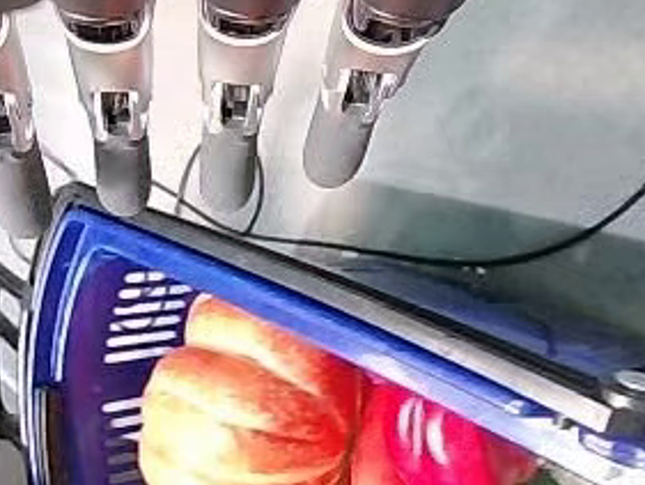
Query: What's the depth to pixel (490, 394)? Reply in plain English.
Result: Maybe 246 mm.
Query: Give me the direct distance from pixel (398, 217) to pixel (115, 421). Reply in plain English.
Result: 322 mm or so.
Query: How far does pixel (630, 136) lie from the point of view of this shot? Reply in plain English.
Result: About 587 mm from the camera.
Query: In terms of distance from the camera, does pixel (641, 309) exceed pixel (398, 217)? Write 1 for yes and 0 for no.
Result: 0
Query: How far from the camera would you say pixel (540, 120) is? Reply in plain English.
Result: About 629 mm.
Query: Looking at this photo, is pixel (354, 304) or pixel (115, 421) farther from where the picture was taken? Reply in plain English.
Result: Pixel (115, 421) is farther.
